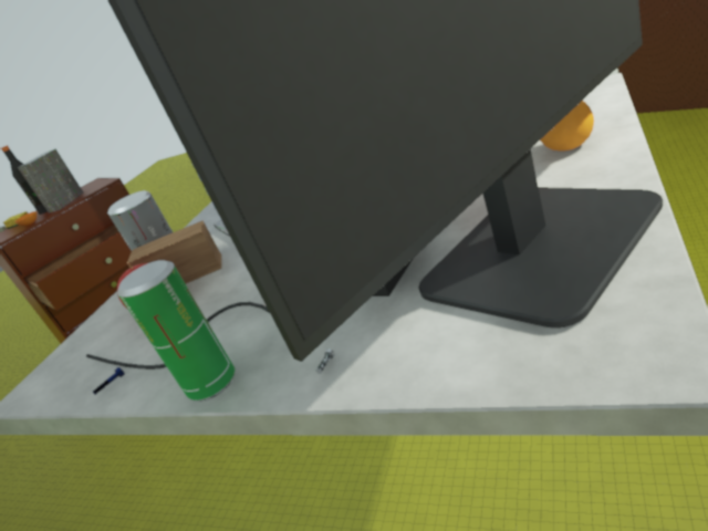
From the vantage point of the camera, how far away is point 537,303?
45.7 centimetres

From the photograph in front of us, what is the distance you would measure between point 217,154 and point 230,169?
1.1 centimetres

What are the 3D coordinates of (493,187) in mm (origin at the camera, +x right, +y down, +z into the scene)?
(130, -72, 502)

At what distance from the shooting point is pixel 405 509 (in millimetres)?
1399

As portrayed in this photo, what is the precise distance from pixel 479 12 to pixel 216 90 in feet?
0.802

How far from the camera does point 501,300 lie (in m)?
0.478

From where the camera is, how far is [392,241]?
1.260ft

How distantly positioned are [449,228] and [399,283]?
11.2 cm

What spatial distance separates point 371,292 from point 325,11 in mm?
180

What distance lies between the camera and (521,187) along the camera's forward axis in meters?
0.514

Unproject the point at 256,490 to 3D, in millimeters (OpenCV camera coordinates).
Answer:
(-294, 677, 1626)

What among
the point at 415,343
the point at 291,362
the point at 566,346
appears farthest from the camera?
the point at 291,362

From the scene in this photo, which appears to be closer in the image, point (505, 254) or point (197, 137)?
point (197, 137)

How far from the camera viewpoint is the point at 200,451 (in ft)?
6.094

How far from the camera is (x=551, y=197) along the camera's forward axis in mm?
602

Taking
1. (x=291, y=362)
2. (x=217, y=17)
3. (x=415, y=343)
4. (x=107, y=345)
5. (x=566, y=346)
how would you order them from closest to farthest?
(x=217, y=17), (x=566, y=346), (x=415, y=343), (x=291, y=362), (x=107, y=345)

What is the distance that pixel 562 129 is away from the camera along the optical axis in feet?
2.221

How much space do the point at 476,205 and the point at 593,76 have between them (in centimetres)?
18.9

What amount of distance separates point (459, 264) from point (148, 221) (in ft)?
1.546

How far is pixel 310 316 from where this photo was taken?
34.0cm

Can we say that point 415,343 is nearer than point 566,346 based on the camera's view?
No

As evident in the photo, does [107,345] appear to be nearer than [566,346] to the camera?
No

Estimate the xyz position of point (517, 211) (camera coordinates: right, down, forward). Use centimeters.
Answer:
(15.5, -5.1, 51.4)
